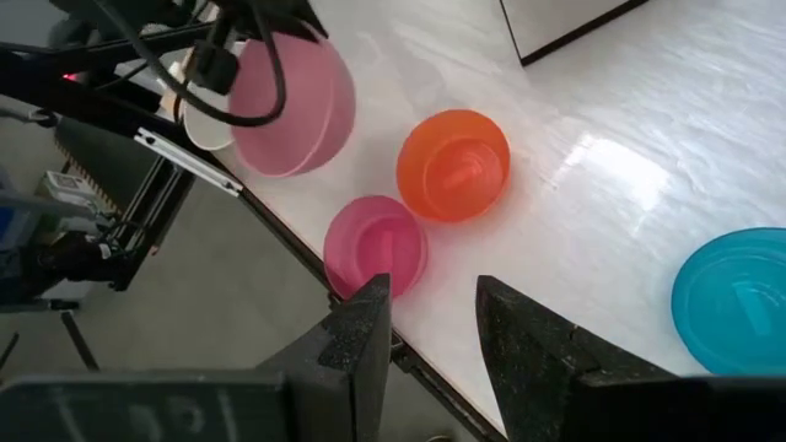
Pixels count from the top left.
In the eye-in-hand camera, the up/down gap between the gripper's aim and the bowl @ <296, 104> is 26mm up.
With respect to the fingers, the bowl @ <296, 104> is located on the left.
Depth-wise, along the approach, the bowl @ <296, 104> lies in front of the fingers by 343mm.
